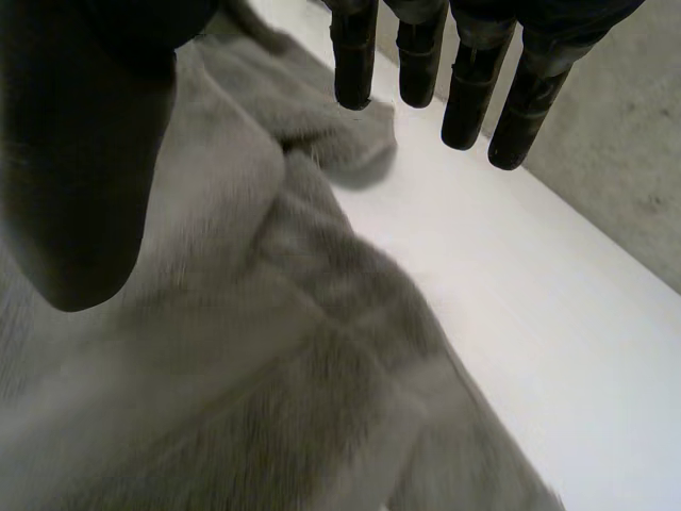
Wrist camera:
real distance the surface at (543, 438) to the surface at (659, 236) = 19.0 inches.
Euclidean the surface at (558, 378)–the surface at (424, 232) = 6.0 inches.
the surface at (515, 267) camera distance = 15.5 inches.
